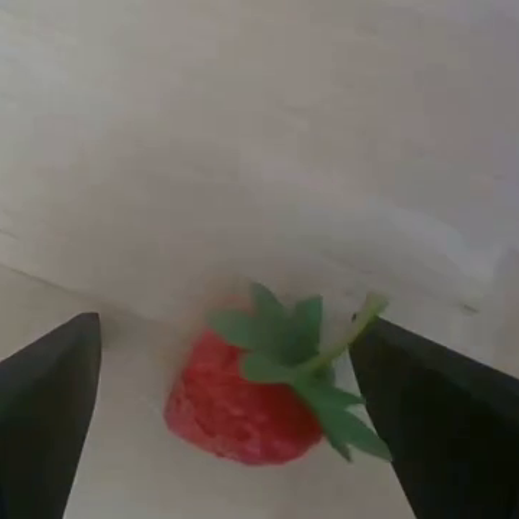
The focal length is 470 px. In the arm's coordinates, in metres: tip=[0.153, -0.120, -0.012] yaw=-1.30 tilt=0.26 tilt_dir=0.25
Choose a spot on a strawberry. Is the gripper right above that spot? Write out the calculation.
Strawberry: pixel (240, 405)
Where the gripper would land: (241, 340)
Offset right in the image ~ -0.001 m
Offset up in the image ~ -0.012 m
Image right, in the arm's axes = (cos(yaw), sin(yaw)) = (cos(-1.30), sin(-1.30)) = (0.267, -0.964)
Image up, in the arm's axes = (-sin(yaw), cos(yaw)) = (0.964, 0.267)
Move = offset right * image right + offset up * image up = -0.001 * (0.267, -0.964) + (-0.012) * (0.964, 0.267) = (-0.012, -0.002) m
New position = tip + move = (0.153, -0.120) + (-0.012, -0.002) = (0.141, -0.122) m
Distance to move = sqrt((-0.012)**2 + (-0.002)**2) = 0.012 m
Lined up (within 0.02 m)? 0.012 < 0.02, so yes
